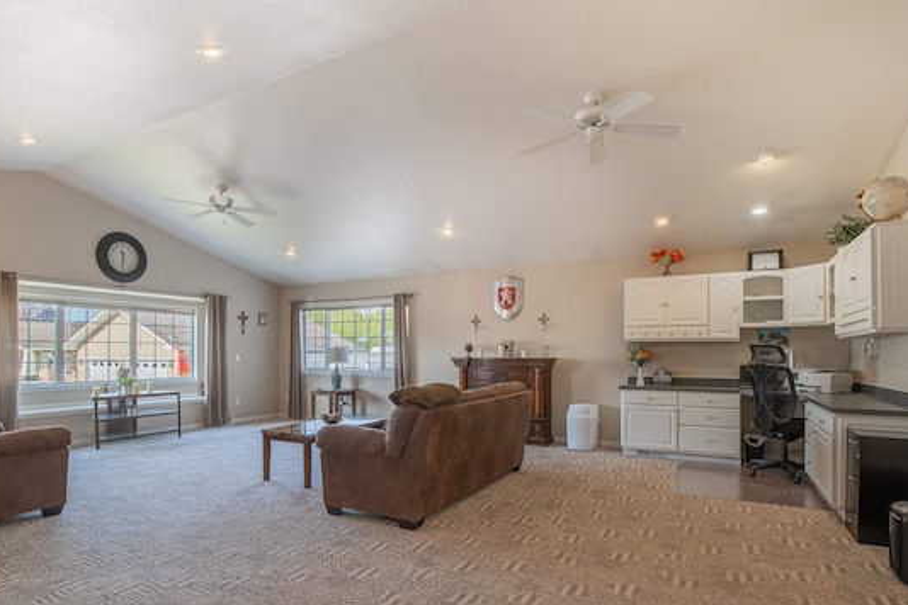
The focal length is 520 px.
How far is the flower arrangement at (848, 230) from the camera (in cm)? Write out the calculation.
Endpoints: (831, 245), (862, 215)
Real size: about 37.6 cm
Size in pixels = sqrt((862 - 831)^2 + (245 - 215)^2) = 43 px
Distance = focal length * real size / size in pixels = 520 * 37.6 / 43 = 454.7 cm
